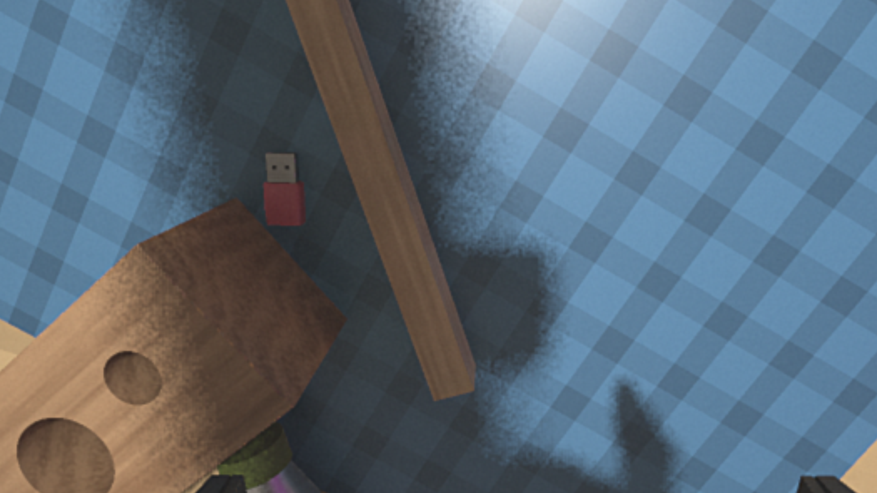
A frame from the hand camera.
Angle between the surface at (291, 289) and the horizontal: 90°
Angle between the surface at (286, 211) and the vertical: 89°
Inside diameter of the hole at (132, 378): 2 cm
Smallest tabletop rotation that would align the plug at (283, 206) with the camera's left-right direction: 90°
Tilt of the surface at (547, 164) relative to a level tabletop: 0°
